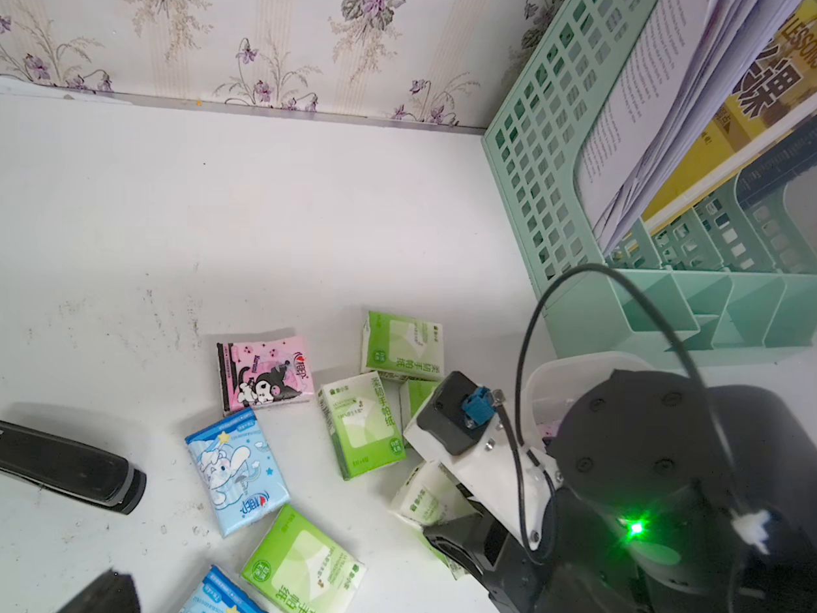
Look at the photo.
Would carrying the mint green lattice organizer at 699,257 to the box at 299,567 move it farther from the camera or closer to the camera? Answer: Closer.
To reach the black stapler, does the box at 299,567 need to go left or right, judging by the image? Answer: Left.
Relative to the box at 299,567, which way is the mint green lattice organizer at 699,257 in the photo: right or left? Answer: Right.
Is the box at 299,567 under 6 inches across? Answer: Yes.
